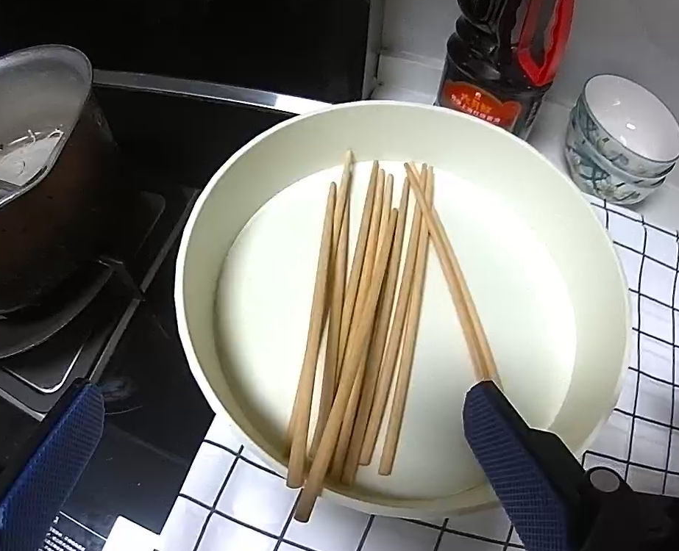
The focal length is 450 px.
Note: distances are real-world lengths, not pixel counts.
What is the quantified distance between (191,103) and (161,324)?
265 millimetres

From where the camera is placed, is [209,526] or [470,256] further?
[470,256]

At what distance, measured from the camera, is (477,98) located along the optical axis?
0.350 m

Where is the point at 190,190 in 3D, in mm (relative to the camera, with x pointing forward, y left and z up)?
(375, 129, 74)

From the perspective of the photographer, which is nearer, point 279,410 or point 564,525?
point 564,525

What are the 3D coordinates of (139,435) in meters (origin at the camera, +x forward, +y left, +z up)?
(0.265, 0.130, -0.108)

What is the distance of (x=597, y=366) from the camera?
25.8 centimetres

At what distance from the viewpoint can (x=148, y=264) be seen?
33.1cm

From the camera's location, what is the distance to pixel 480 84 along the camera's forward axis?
0.339 metres

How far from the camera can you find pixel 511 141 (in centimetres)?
32.4

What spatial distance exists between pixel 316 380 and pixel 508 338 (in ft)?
0.450

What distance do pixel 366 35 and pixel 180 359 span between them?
31.1 centimetres

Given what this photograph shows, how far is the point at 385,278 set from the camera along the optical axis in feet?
1.023

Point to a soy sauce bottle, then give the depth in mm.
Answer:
(505, 37), 305 mm

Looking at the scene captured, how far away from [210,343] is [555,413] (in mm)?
234

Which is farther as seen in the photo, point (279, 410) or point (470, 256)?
point (470, 256)

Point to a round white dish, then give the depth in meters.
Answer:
[589,236], 0.295 meters

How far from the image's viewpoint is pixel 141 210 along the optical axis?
0.357 m

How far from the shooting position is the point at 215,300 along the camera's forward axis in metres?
0.295
